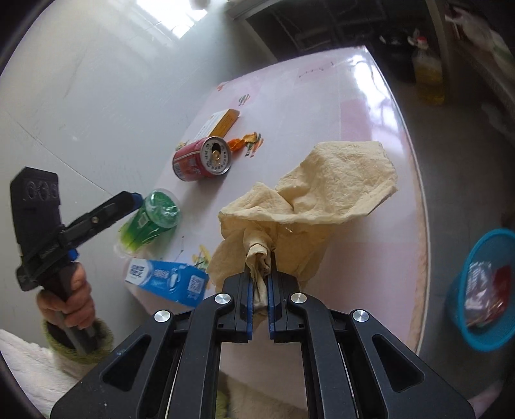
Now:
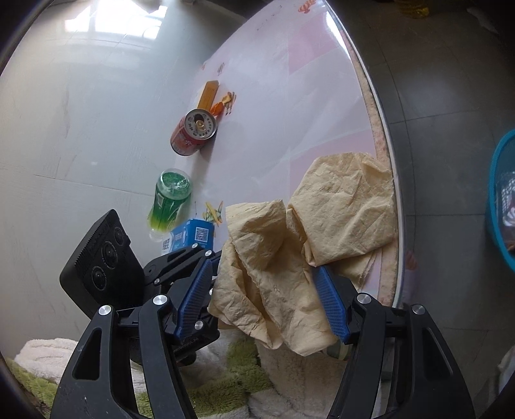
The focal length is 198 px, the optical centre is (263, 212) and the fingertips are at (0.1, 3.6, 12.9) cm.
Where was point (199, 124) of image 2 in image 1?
[215, 155]
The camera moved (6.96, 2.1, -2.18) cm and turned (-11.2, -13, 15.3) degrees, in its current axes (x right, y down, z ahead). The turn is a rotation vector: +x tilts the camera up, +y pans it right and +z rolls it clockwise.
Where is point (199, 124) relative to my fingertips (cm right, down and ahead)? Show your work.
In image 1: (215, 155)
Lens distortion: too large to triangulate
Depth by eye ≈ 29.2 cm
Right of the camera ≈ -10.7 cm
Down from the camera ≈ -14.5 cm
From the fingertips = (right, down, depth) - fingertips = (-10.7, -14.5, 29.2) - (0.1, 3.6, 12.9) = (-10.8, -18.1, 16.3) cm
Is that point where the fingertips would close? no
